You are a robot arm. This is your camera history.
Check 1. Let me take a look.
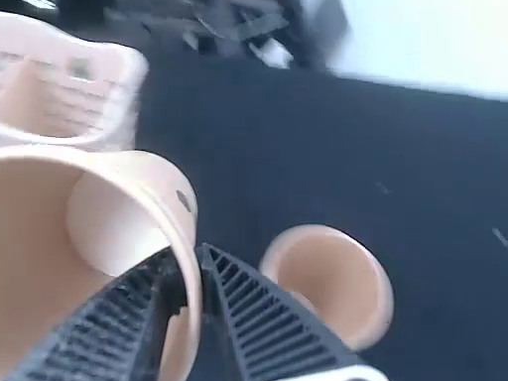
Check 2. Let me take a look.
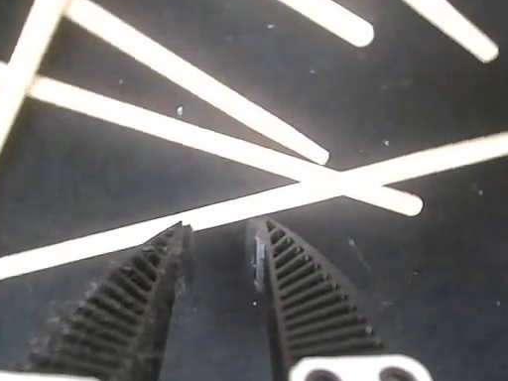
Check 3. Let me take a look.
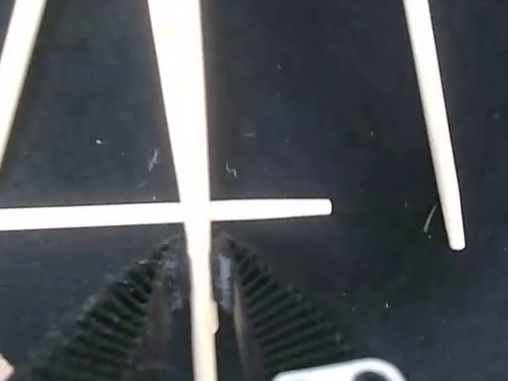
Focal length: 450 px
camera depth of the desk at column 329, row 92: 130 mm.
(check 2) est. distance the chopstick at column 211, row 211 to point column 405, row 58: 66 mm.
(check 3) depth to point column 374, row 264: 157 mm.
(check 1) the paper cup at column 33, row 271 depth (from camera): 160 mm.
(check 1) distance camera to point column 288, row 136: 429 mm.
